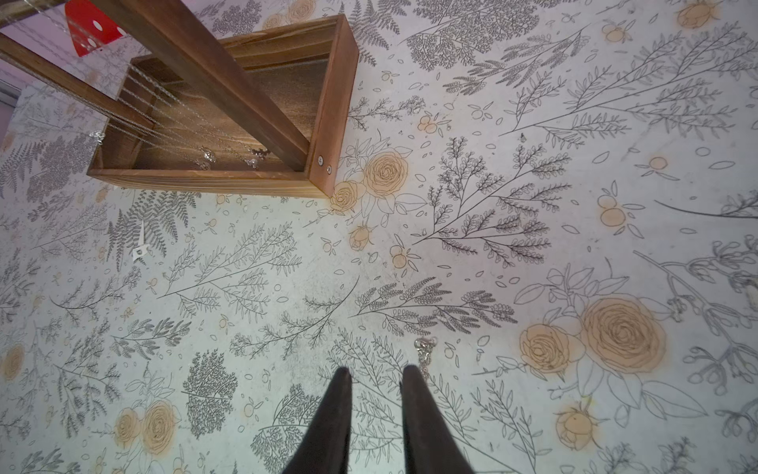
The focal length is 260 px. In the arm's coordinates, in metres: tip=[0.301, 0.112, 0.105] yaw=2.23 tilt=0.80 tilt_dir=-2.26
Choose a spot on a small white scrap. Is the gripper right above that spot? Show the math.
Small white scrap: at (141, 246)
Going straight down, the gripper lands at: (405, 352)
Gap right in the image ≈ -0.265 m
Gap up in the image ≈ 0.085 m
Image right, in the arm's axes = (cos(yaw), sin(yaw)) = (cos(2.23), sin(2.23)) = (-0.612, 0.790)
Image up, in the arm's axes = (-sin(yaw), cos(yaw)) = (-0.790, -0.612)
Move = gap right · image right + gap up · image up = -0.265 · (-0.612, 0.790) + 0.085 · (-0.790, -0.612) = (0.095, -0.261) m
Goal = tip + move = (0.301, 0.112) + (0.095, -0.261) = (0.396, -0.149) m
Length of the move = √(0.095² + (-0.261)²) = 0.278 m
Lined up (within 0.02 m)? 0.278 ≥ 0.02, so no
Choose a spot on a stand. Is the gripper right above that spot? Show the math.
Stand: at (323, 122)
Going straight down, the gripper lands at: (405, 352)
Gap right in the image ≈ -0.056 m
Gap up in the image ≈ 0.160 m
Image right, in the arm's axes = (cos(yaw), sin(yaw)) = (cos(2.23), sin(2.23)) = (-0.612, 0.790)
Image up, in the arm's axes = (-sin(yaw), cos(yaw)) = (-0.790, -0.612)
Move = gap right · image right + gap up · image up = -0.056 · (-0.612, 0.790) + 0.160 · (-0.790, -0.612) = (-0.092, -0.142) m
Goal = tip + move = (0.301, 0.112) + (-0.092, -0.142) = (0.209, -0.030) m
Length of the move = √((-0.092)² + (-0.142)²) = 0.169 m
Lined up (within 0.02 m)? 0.169 ≥ 0.02, so no
